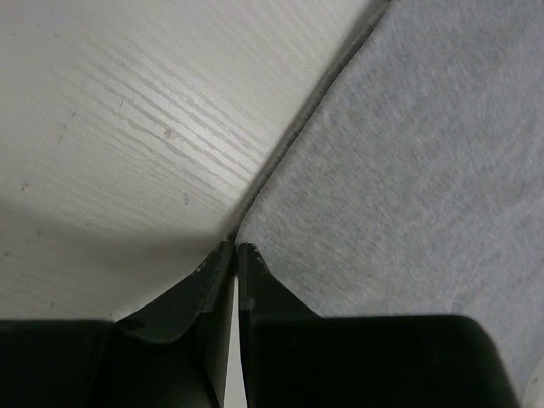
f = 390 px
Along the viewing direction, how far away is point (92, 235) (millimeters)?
roughly 122 mm
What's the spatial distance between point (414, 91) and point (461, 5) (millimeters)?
roughly 53 mm
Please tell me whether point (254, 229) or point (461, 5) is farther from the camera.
point (461, 5)
